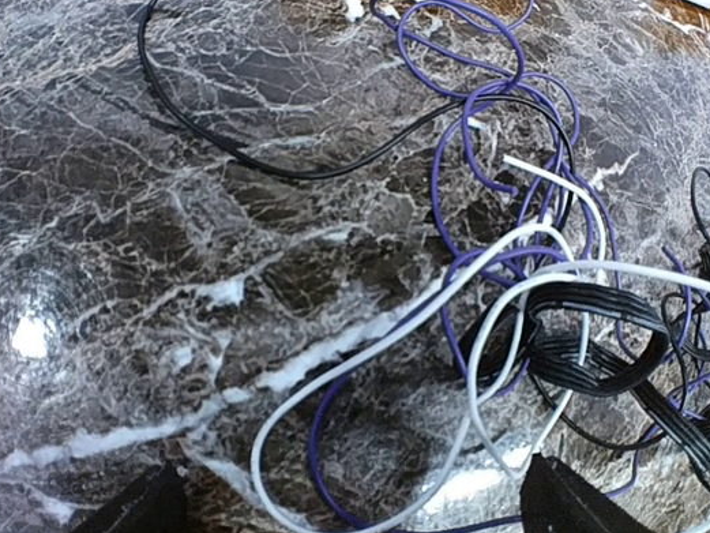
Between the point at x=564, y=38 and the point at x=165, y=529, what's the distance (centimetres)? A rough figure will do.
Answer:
Roughly 22 centimetres.
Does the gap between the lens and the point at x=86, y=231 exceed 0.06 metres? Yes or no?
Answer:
Yes.
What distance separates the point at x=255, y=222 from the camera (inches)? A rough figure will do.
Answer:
Roughly 5 inches.
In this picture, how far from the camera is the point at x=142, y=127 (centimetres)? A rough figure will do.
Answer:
Roughly 11 centimetres.
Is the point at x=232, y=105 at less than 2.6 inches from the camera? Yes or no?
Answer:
No.
